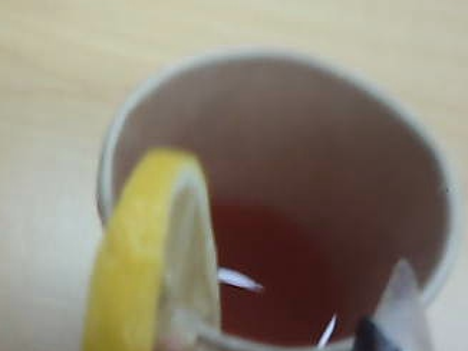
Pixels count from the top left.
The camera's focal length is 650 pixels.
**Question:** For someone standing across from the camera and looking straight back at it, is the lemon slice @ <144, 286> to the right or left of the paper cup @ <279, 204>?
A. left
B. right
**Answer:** B

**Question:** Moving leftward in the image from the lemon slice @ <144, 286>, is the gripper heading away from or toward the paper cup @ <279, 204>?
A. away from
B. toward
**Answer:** A

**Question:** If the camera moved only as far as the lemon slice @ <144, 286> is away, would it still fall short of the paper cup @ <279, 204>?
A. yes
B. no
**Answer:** A

